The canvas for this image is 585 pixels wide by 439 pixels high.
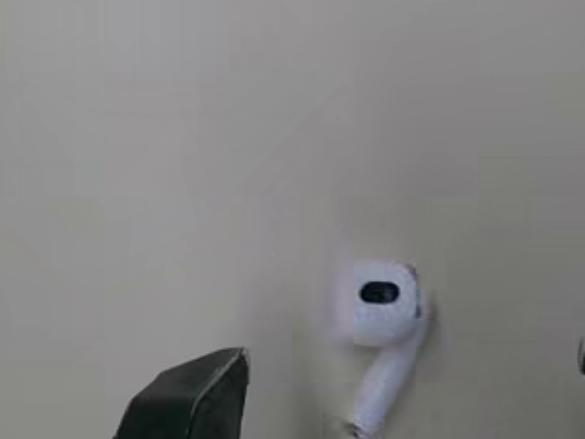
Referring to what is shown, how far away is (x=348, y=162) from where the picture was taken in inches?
5.15

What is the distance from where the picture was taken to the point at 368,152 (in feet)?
0.43

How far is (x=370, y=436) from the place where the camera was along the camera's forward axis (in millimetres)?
126

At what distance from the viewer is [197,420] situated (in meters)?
0.07

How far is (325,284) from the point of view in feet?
0.42

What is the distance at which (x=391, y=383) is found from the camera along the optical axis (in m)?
0.13

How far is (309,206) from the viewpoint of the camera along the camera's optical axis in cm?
13.1

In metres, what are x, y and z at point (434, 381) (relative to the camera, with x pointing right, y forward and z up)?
(0.024, 0.127, -0.028)

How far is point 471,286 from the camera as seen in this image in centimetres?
12.8

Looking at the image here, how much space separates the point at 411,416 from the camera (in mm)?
127
